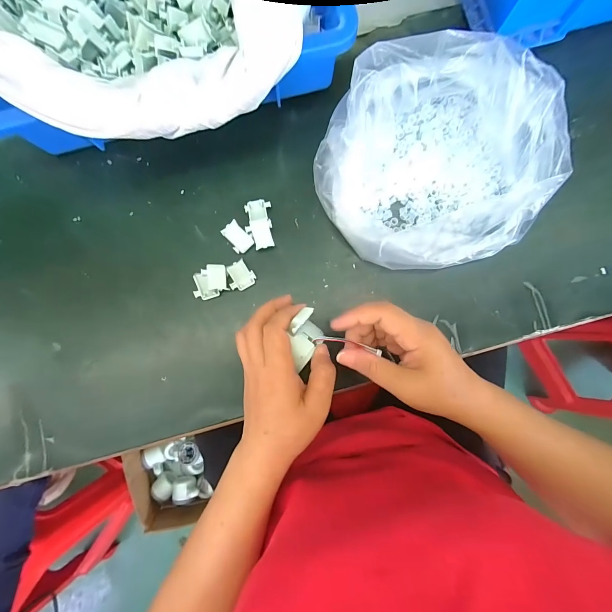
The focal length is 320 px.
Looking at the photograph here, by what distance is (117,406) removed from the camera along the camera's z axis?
13.57 inches

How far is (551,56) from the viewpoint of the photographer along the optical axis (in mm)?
393

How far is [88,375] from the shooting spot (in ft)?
1.154

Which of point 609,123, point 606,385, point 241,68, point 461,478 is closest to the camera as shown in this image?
point 461,478

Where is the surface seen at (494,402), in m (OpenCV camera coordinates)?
(0.161, 0.083, 0.270)

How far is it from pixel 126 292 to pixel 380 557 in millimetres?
348

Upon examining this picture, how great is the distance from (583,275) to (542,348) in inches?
28.28

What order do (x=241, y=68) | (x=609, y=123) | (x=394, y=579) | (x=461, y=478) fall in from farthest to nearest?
1. (x=609, y=123)
2. (x=241, y=68)
3. (x=461, y=478)
4. (x=394, y=579)

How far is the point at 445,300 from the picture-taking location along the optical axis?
1.185 feet

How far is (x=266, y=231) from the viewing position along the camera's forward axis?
0.354m

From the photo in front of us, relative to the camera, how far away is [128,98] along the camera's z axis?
11.09 inches

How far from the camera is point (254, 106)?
0.994 feet

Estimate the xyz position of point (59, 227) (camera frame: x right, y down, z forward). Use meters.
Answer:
(-0.285, -0.091, 0.365)

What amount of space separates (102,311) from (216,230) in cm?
16.1

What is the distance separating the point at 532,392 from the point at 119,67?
1.299 metres

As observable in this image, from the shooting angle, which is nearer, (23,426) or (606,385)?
(23,426)

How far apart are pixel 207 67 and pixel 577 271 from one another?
0.448 metres

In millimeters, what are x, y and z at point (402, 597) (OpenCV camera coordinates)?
(53, 159, 173)

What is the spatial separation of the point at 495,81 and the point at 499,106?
0.033 meters

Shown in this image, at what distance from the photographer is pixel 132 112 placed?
0.931ft

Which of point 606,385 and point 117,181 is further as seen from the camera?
point 606,385

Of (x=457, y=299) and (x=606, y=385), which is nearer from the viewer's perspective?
(x=457, y=299)

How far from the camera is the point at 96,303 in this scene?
0.364 m
